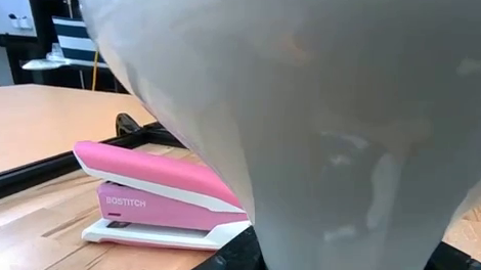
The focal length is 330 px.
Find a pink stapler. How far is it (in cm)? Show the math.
Pixel: (168, 203)
Edge pixels: (157, 245), (164, 156)
Size in pixels = √((164 − 157)² + (245 − 156)²) = 89 px
True size ≈ 7.0 cm
Depth = focal length × true size ÷ size in pixels = 330 × 7.0 ÷ 89 = 26.0 cm
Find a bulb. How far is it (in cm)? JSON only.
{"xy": [438, 119], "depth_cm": 5.2}
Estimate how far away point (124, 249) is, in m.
0.266
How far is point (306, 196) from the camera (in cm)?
6.2
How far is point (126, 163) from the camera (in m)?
0.249
